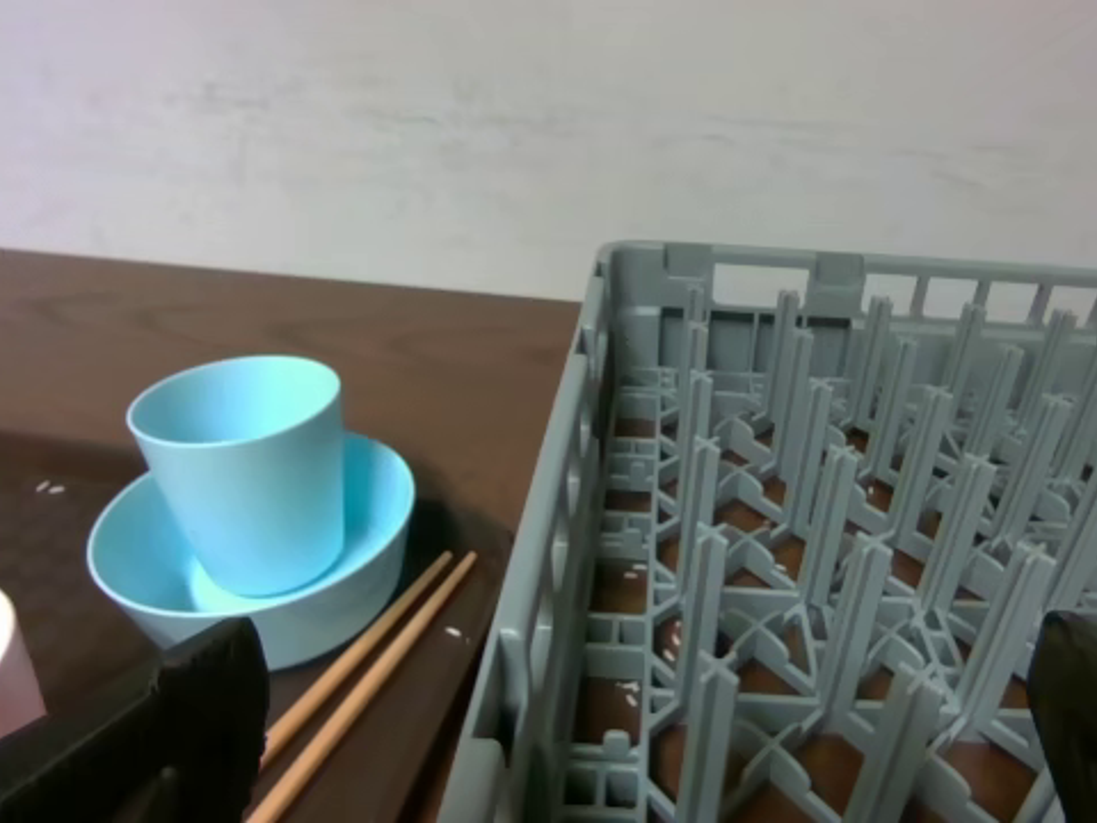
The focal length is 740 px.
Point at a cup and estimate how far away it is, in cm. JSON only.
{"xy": [257, 465], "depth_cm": 27.3}
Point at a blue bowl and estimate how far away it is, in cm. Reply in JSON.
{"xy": [149, 574], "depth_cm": 29.2}
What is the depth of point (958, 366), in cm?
45.5
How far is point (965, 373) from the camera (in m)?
0.456
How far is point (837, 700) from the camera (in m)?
0.271
